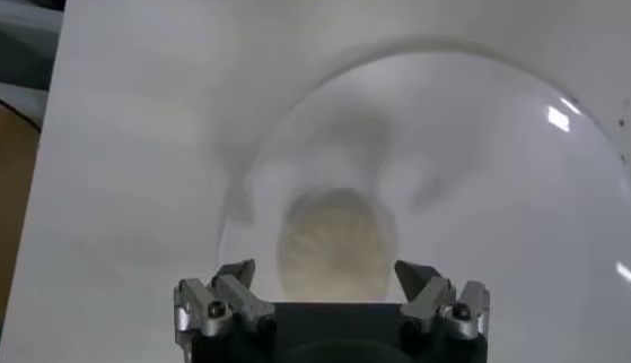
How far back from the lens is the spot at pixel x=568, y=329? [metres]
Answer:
roughly 0.29 metres
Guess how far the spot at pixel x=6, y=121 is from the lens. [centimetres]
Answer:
roughly 77 centimetres
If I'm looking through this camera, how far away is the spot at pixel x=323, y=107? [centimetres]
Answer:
roughly 27 centimetres
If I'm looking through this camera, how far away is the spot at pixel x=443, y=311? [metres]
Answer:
roughly 0.16 metres
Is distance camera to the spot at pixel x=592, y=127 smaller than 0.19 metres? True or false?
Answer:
false
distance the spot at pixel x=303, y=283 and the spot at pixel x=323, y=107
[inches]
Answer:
roughly 5 inches
